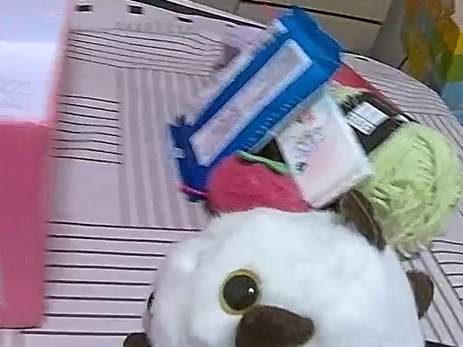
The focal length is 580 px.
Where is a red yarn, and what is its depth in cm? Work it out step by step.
Pixel: (241, 183)
Edge pixels: (206, 184), (294, 183)
Apparent span = sqrt((294 - 206)^2 + (184 - 183)^2) = 88 px
Actual span: about 5.0 cm
Depth = focal length * actual span / apparent span = 580 * 5.0 / 88 = 33.0 cm
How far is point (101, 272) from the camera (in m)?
0.276
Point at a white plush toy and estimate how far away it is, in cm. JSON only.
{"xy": [284, 323], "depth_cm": 12.7}
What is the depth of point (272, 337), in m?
0.127
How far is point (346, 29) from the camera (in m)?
1.234
